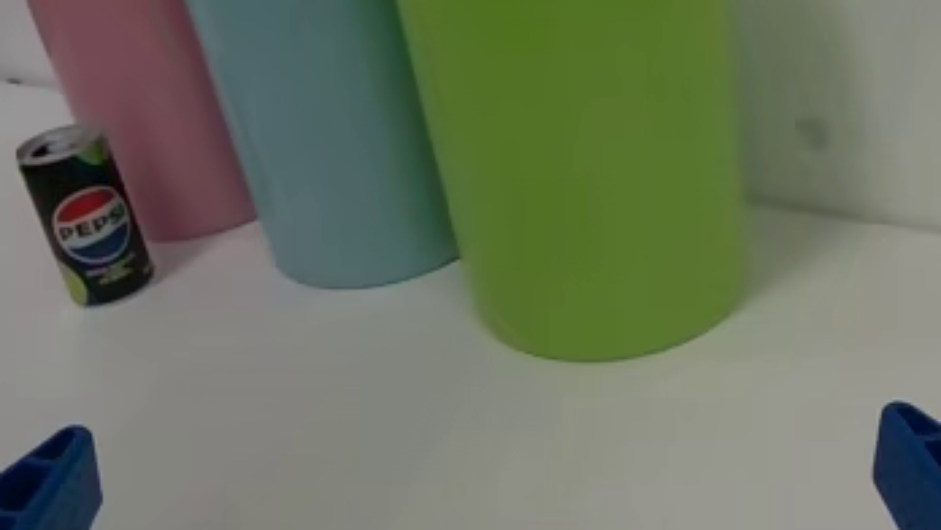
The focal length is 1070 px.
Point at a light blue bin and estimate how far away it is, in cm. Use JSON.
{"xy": [290, 4], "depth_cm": 53.7}
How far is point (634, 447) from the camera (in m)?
0.46
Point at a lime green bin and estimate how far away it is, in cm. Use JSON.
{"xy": [571, 50], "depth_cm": 44.4}
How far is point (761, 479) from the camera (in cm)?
42.5
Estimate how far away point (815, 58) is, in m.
0.57
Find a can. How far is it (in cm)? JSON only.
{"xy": [79, 196], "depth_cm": 63.3}
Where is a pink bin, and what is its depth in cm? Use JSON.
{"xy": [106, 4], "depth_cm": 65.2}
